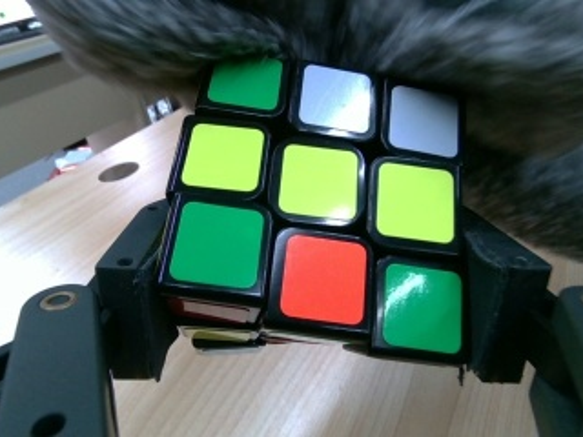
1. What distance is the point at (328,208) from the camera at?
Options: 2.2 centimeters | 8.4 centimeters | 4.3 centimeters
8.4 centimeters
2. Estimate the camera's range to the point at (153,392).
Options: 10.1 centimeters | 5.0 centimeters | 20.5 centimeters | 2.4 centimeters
20.5 centimeters
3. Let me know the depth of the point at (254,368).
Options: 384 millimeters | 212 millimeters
212 millimeters
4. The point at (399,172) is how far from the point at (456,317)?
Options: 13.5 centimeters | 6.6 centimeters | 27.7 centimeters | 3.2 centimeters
3.2 centimeters
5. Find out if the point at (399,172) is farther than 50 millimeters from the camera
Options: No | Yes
Yes
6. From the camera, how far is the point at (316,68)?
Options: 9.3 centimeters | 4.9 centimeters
9.3 centimeters
